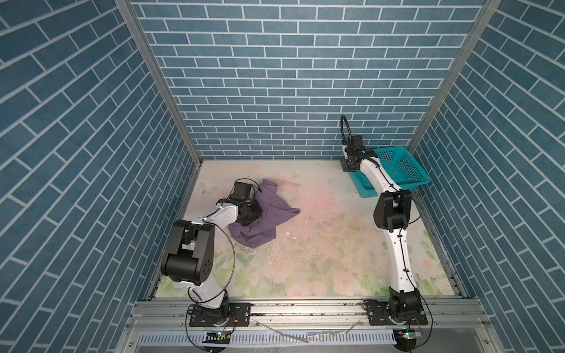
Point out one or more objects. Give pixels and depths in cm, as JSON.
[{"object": "white slotted cable duct", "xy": [314, 338], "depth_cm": 71.5}, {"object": "aluminium front rail", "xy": [474, 314], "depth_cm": 77.4}]
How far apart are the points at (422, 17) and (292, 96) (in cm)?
54.0
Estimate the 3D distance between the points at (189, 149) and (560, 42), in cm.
140.1
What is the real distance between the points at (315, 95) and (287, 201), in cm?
50.7
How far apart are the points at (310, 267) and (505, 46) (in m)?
0.995
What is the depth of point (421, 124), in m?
1.075
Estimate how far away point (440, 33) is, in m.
0.790
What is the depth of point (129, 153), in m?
0.743
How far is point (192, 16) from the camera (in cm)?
74.4
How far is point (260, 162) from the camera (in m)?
1.232
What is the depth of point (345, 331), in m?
0.725
